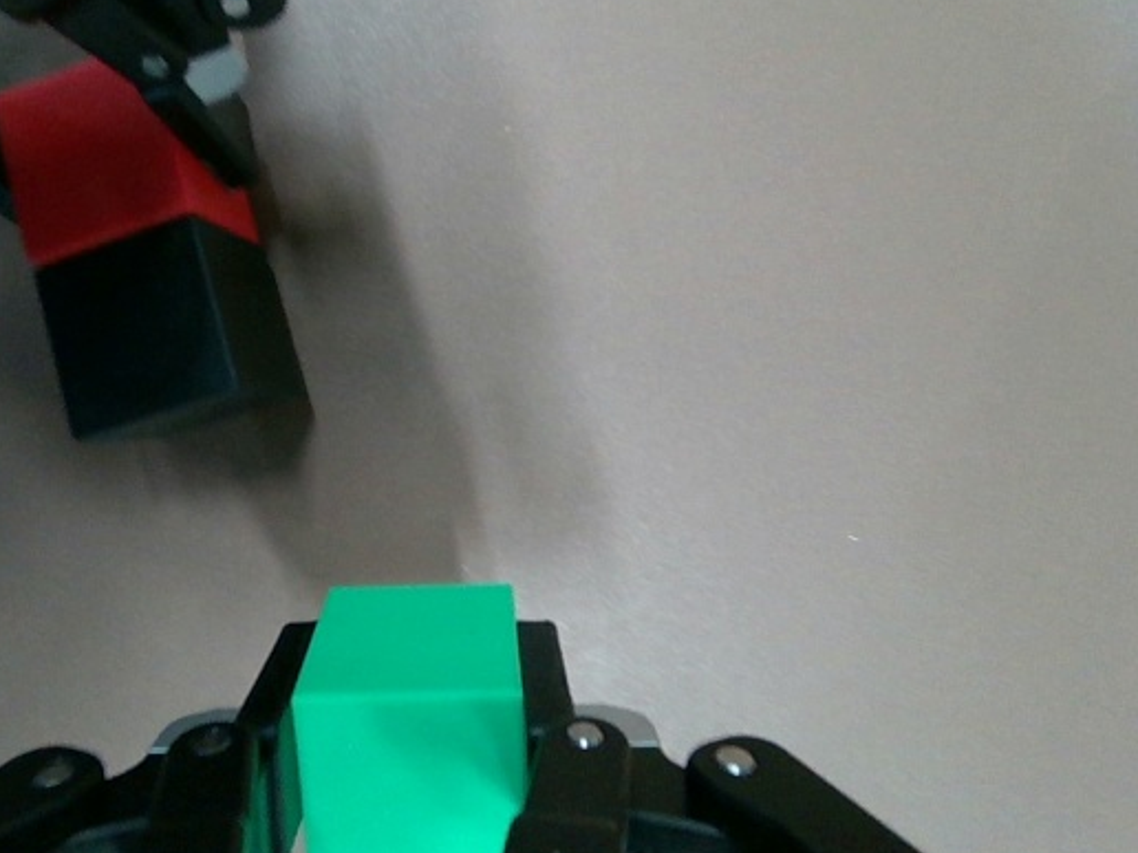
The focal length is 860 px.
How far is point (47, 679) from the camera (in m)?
0.199
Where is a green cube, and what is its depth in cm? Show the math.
Location: (409, 699)
Edges: (296, 737), (526, 732)
Size in the image = sqrt((526 - 296)^2 + (737 - 732)^2) = 230 px
Actual size ≈ 3.3 cm
Distance from the camera = focal length * actual size / size in the image = 860 * 3.3 / 230 = 12.3 cm
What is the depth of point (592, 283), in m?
0.208
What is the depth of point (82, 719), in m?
0.200
